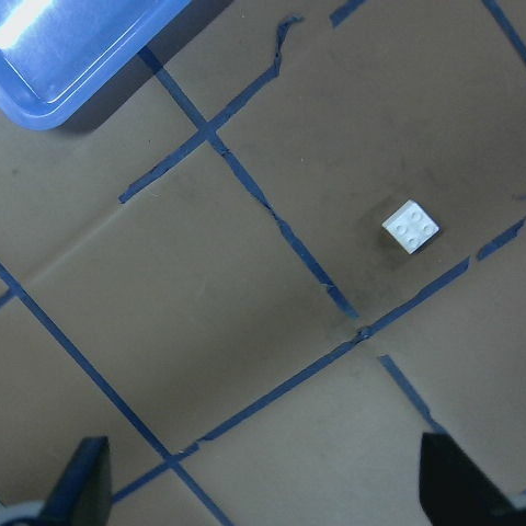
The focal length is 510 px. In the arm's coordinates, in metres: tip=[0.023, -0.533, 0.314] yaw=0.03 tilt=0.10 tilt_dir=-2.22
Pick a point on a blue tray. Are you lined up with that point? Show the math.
Blue tray: at (41, 55)
Where the gripper would land: (259, 260)
Offset right in the image ≈ -0.187 m
Offset up in the image ≈ 0.186 m
Image right, in the arm's axes = (cos(yaw), sin(yaw)) = (cos(0.03), sin(0.03)) = (1.000, 0.030)
Image up, in the arm's axes = (-sin(yaw), cos(yaw)) = (-0.030, 1.000)
Move = offset right · image right + offset up · image up = -0.187 · (1.000, 0.030) + 0.186 · (-0.030, 1.000) = (-0.193, 0.180) m
Goal = tip + move = (0.023, -0.533) + (-0.193, 0.180) = (-0.170, -0.353) m
Length of the move = √((-0.193)² + 0.180²) = 0.264 m
Lined up (within 0.02 m)? 0.264 ≥ 0.02, so no
